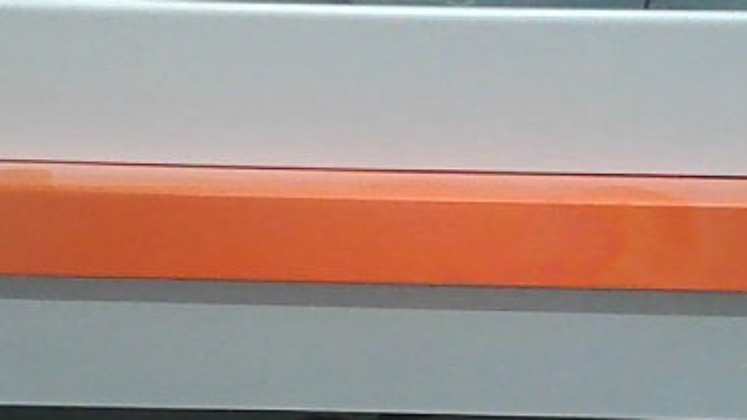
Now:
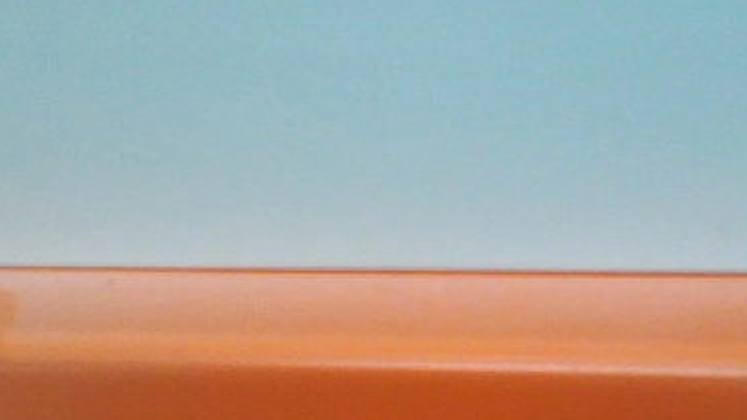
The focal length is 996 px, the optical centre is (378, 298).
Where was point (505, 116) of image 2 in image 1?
[278, 84]
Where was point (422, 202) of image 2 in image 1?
[242, 123]
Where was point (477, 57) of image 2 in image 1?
[265, 57]
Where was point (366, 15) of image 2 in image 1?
[217, 37]
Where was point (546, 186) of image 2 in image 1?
[297, 117]
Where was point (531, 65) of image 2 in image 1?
[288, 62]
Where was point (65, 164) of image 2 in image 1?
[72, 101]
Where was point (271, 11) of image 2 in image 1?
[175, 33]
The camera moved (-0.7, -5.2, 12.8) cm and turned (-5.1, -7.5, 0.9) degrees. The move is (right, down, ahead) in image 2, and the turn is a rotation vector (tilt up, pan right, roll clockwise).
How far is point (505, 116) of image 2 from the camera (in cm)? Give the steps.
Same point in image 1: (278, 84)
Lens distortion: small
With the camera's turn undone = (278, 84) rotated by (5.1, 7.5, -0.9) degrees = (404, -9)
Shift in y = -9 - 116 = -125 px
Pixels from centre = -9 - 298 = -307 px
Depth = (focal length * move down - pixels from centre * move ahead) / shift = (996 * (-5.2) - (-307) * 12.8) / (-125) = (-5179.2 - (-3929.6)) / (-125) = -1249.6 / (-125) = 10.0 cm
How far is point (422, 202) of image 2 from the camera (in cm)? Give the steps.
Same point in image 1: (242, 123)
Lens distortion: small
With the camera's turn undone = (242, 123) rotated by (5.1, 7.5, -0.9) degrees = (368, 33)
Shift in y = 33 - 202 = -169 px
Pixels from centre = 33 - 298 = -265 px
Depth = (focal length * move down - pixels from centre * move ahead) / shift = (996 * (-5.2) - (-265) * 12.8) / (-169) = (-5179.2 - (-3392)) / (-169) = -1787.2 / (-169) = 10.6 cm
